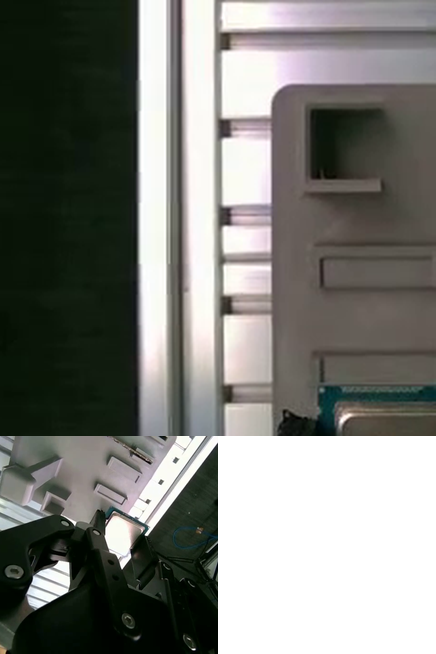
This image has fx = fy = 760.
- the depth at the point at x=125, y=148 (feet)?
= 4.0
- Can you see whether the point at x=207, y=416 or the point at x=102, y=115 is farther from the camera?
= point at x=102, y=115
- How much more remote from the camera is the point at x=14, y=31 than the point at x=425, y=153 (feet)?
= 3.0
